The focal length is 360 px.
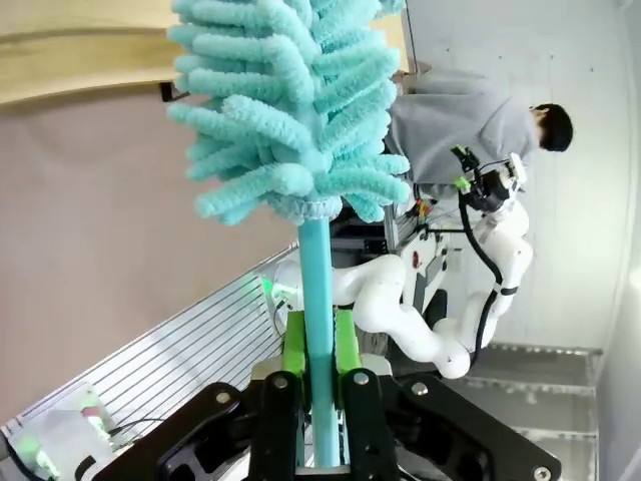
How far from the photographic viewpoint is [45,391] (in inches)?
16.48

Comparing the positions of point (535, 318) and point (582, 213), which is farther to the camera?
point (535, 318)

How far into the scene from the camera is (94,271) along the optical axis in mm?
511

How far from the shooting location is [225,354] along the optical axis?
976 millimetres

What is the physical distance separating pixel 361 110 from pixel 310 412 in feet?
0.35

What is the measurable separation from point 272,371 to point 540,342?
4.36m

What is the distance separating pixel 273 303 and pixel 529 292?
3.29 meters

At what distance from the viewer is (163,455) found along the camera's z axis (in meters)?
0.08

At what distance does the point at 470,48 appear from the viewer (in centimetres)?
284.7

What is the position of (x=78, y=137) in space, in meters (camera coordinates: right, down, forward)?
(-0.383, -0.169, 0.465)

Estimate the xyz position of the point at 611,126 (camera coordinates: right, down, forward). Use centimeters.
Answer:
(263.6, -108.2, 243.4)

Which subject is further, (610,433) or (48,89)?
(610,433)

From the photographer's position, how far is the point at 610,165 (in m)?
2.56

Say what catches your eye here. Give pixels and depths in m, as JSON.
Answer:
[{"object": "duster", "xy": [291, 100], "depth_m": 0.098}]

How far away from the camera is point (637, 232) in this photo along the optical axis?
245.3 cm

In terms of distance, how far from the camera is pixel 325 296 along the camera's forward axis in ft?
0.39

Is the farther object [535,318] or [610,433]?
[535,318]

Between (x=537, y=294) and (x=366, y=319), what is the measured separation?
10.723 ft
